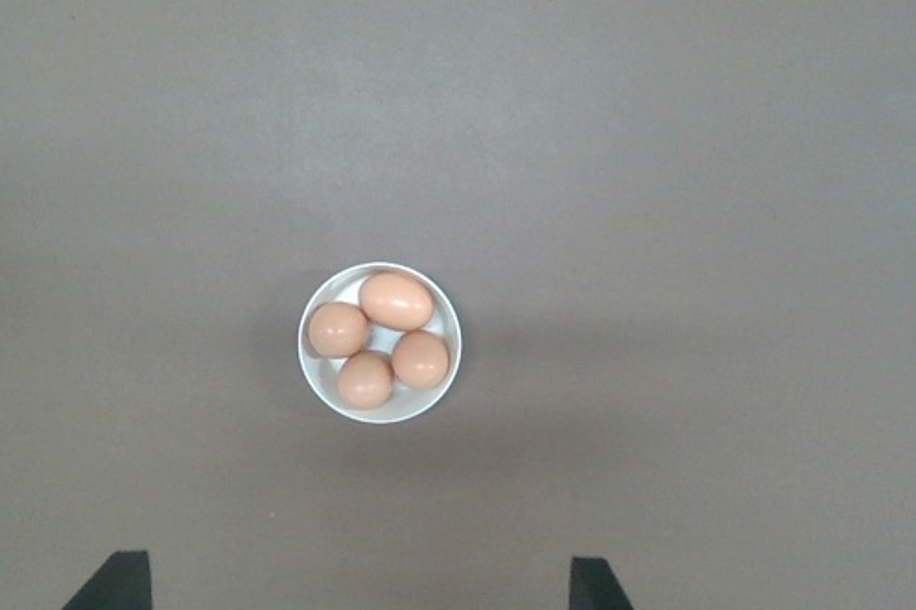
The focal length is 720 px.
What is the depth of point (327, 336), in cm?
51.6
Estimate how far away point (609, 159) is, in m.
0.546
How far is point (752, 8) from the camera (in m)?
0.527
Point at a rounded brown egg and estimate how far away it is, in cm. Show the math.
Pixel: (338, 328)
Edge pixels: (308, 329), (369, 329)
Span in pixels = 369 - 308 = 61 px
Real span ≈ 4.5 cm
Distance from the camera = focal length × real span / span in pixels = 720 × 4.5 / 61 = 53.1 cm
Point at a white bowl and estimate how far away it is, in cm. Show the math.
Pixel: (411, 402)
Edge pixels: (299, 342), (461, 342)
Span in pixels = 461 - 299 = 162 px
Real span ≈ 12.1 cm
Distance from the camera = focal length × real span / span in pixels = 720 × 12.1 / 162 = 53.8 cm
